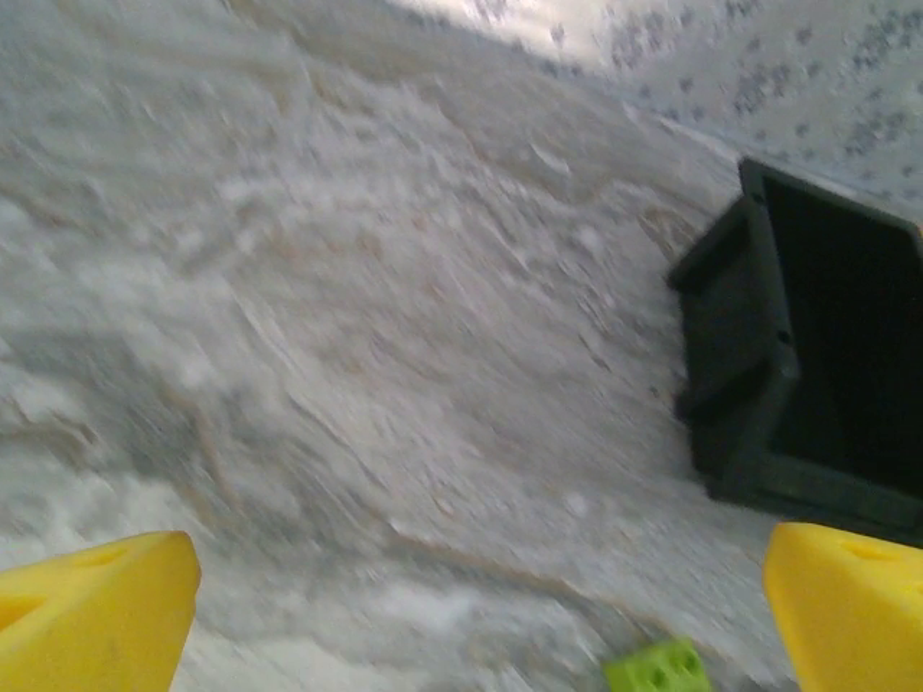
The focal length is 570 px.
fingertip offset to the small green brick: 2.9 inches right, 5.1 inches down, 2.8 inches forward
